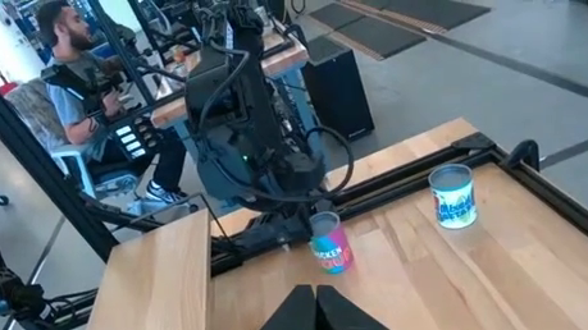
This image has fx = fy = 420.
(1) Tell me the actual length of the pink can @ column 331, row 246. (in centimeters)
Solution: 10.8 cm
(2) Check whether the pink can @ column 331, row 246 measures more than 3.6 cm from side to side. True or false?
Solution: True
